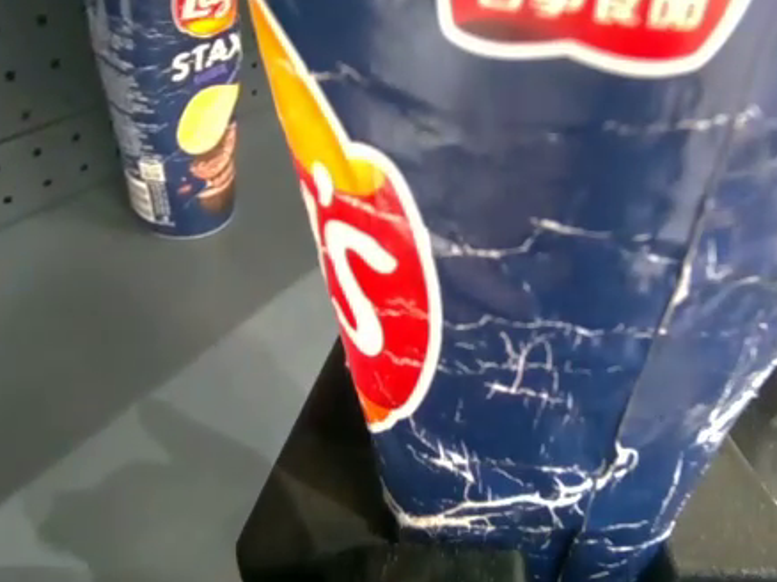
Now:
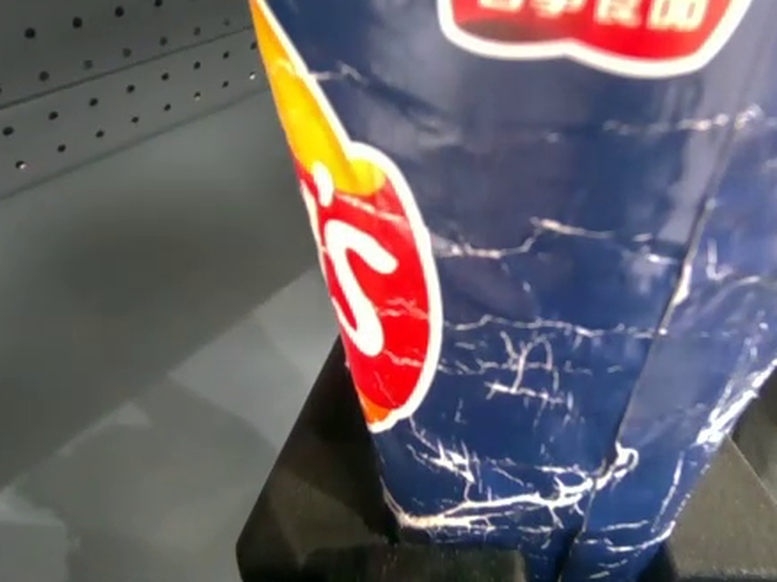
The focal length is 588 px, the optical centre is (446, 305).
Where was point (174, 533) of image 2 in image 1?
[171, 541]
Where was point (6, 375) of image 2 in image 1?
[3, 400]
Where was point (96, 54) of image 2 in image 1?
[77, 91]
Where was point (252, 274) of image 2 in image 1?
[238, 291]
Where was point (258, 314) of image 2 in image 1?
[245, 329]
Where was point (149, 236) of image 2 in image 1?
[137, 261]
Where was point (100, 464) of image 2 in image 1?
[96, 479]
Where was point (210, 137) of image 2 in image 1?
hidden
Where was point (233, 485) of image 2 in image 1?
[226, 492]
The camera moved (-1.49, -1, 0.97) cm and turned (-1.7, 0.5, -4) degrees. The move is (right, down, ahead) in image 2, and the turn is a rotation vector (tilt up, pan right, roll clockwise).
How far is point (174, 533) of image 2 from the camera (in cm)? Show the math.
Same point in image 1: (171, 541)
Lens distortion: small
With the camera's turn undone = (171, 541) rotated by (1.7, -0.5, 4) degrees = (153, 502)
Shift in y = 502 − 533 = -31 px
Pixels from centre = 502 − 305 = 197 px
Depth = (focal length × move down − pixels from centre × move ahead) / shift = (588 × (-1) − 197 × 0.97) / (-31) = (-588 − 191.09) / (-31) = -779.09 / (-31) = 25.1 cm
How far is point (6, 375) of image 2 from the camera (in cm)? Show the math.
Same point in image 1: (3, 400)
Lens distortion: too large to triangulate
Estimated depth ≈ 27.5 cm
